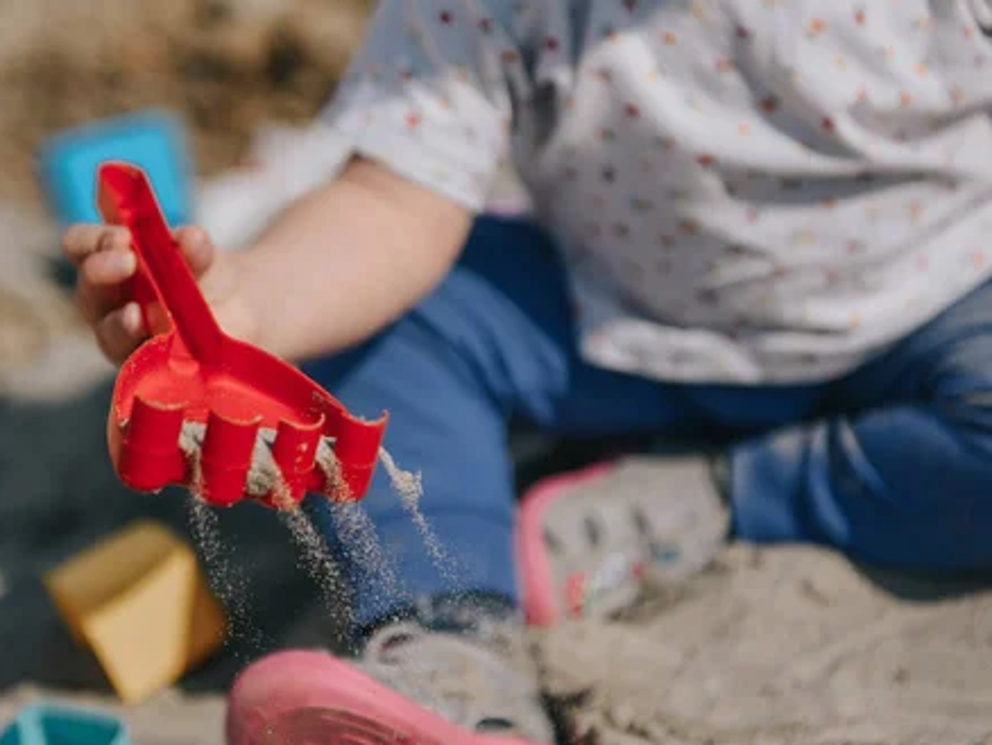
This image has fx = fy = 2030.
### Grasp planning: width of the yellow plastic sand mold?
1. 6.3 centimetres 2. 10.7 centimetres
1. 6.3 centimetres

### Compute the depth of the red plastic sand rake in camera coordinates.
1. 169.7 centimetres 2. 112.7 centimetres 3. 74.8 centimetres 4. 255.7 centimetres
3. 74.8 centimetres

